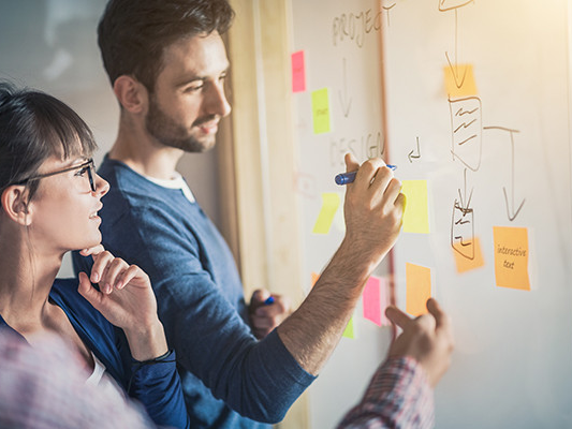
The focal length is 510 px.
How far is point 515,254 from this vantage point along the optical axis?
83 cm

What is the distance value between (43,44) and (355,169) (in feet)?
2.58

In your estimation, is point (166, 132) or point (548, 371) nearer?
point (548, 371)

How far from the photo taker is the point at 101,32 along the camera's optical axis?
1140 millimetres

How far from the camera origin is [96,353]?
892mm

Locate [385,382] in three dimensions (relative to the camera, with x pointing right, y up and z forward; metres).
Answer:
(0.14, -0.23, 0.71)

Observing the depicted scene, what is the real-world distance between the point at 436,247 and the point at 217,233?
1.75 ft

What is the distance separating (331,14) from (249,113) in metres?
0.41

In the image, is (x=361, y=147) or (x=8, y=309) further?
(x=361, y=147)

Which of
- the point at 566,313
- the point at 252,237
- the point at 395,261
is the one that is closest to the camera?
the point at 566,313

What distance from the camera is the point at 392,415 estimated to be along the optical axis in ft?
2.11

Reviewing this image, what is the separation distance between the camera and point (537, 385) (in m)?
0.84

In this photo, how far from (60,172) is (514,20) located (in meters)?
0.77

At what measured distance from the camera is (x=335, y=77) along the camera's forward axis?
1.16 metres

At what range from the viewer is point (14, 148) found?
0.79m

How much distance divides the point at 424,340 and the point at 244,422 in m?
0.54

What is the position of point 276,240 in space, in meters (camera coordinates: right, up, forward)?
(-0.03, -0.08, 1.48)

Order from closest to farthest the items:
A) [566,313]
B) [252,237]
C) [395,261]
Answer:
[566,313] < [395,261] < [252,237]

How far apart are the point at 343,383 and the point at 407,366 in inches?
21.0

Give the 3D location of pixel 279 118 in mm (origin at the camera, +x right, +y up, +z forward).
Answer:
(-18, 264, 1395)

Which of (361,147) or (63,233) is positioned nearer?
(63,233)

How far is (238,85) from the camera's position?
1.44m

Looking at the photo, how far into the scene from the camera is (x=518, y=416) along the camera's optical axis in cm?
87
